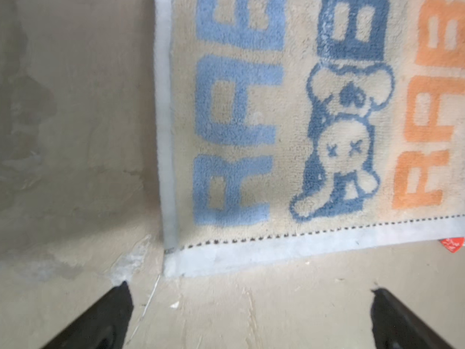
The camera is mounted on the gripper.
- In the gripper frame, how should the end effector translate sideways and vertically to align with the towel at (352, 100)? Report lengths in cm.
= right 5.9, then up 5.3
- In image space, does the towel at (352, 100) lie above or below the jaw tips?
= above
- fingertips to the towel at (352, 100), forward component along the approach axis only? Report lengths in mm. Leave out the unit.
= 79
